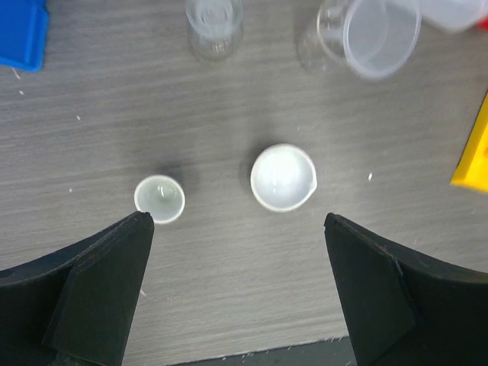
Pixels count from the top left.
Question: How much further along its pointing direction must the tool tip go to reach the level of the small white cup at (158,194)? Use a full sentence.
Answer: In the gripper's forward direction, the gap from the tips to the small white cup at (158,194) measures 0.097 metres.

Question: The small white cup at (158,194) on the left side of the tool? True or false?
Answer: true

